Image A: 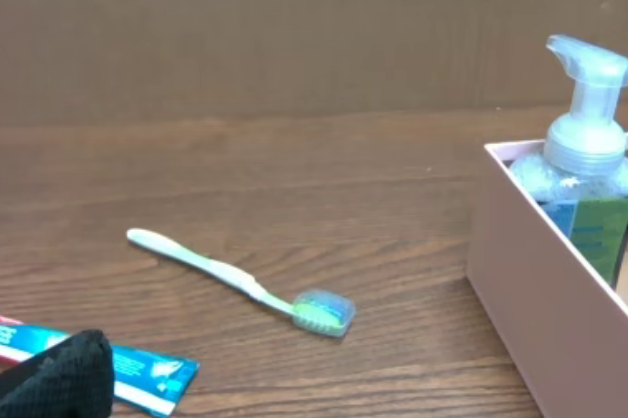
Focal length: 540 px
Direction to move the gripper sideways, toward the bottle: right.
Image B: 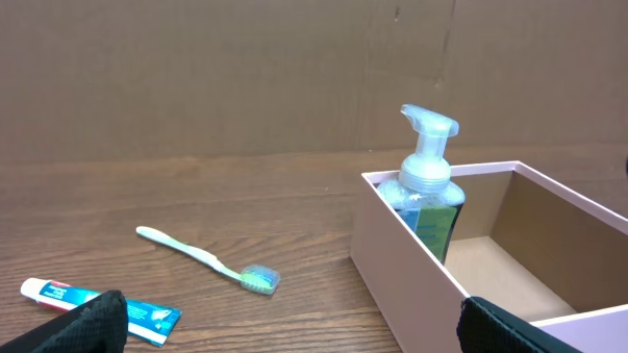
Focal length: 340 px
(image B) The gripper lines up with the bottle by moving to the right.
